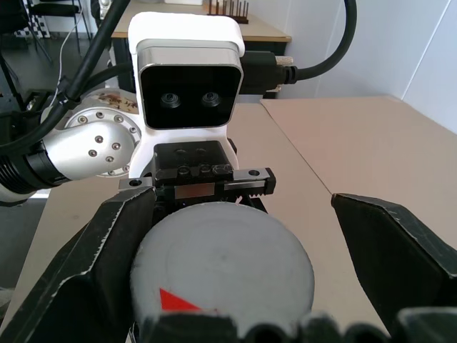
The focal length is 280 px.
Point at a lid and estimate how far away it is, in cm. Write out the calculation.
Pixel: (222, 268)
Edges: (132, 262), (313, 274)
Apparent span = sqrt((313 - 132)^2 + (274 - 262)^2) = 181 px
True span: about 4.7 cm
Depth = focal length * true span / apparent span = 280 * 4.7 / 181 = 7.3 cm
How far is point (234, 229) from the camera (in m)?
0.081
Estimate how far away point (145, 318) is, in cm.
6.2
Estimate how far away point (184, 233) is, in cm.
7.9
